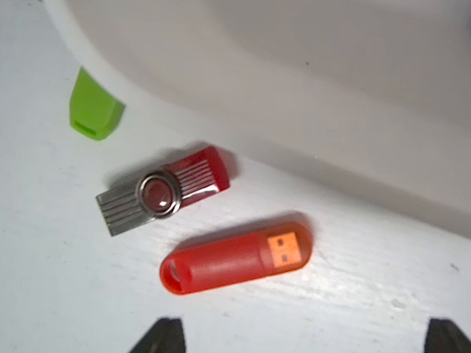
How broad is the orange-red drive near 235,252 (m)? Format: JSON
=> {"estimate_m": 0.017}
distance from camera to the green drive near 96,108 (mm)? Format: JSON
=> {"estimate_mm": 150}
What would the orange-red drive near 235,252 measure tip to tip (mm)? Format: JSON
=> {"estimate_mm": 64}
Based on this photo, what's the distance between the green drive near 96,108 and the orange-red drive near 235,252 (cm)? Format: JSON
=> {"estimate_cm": 7.6}
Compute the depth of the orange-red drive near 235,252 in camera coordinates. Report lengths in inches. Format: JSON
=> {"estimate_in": 5.9}
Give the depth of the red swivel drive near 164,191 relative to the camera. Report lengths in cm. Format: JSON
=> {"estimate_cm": 14.7}
